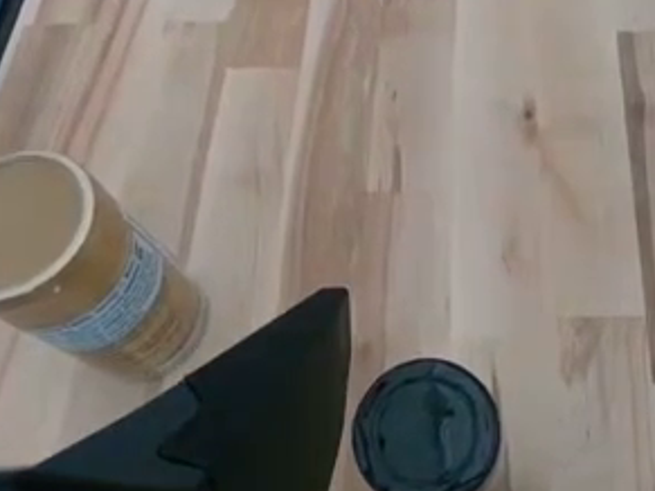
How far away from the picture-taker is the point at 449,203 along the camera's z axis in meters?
0.362

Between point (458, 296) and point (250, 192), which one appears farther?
point (250, 192)

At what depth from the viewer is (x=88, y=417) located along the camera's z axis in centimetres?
36.0

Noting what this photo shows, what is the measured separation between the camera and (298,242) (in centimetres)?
37.3

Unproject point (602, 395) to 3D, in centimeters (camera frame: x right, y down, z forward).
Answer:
(12.0, 6.6, 30.8)

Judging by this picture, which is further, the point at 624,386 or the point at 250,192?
the point at 250,192

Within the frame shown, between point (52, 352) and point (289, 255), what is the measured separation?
0.394 feet

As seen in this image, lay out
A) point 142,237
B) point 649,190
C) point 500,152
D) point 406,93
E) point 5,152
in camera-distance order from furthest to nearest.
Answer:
1. point 5,152
2. point 406,93
3. point 500,152
4. point 649,190
5. point 142,237

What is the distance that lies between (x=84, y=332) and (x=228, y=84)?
0.595 feet

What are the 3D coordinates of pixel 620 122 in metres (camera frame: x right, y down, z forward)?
(0.152, -0.064, 0.359)

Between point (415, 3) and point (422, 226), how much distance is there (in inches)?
5.73

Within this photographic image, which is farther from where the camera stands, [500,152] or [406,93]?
[406,93]

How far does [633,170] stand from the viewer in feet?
1.137

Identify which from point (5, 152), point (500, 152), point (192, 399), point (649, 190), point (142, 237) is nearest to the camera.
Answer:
point (192, 399)

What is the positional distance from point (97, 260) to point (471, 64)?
0.225 m

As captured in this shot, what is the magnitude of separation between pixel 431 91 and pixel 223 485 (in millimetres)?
350

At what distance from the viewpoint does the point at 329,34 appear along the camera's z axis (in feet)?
1.389

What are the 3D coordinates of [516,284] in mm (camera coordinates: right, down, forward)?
(90, 19, 337)

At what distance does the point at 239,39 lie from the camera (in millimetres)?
436

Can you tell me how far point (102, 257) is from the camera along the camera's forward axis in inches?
10.88

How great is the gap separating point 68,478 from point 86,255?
0.765ft

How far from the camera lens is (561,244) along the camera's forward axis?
1.116 feet

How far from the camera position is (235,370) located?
81 millimetres
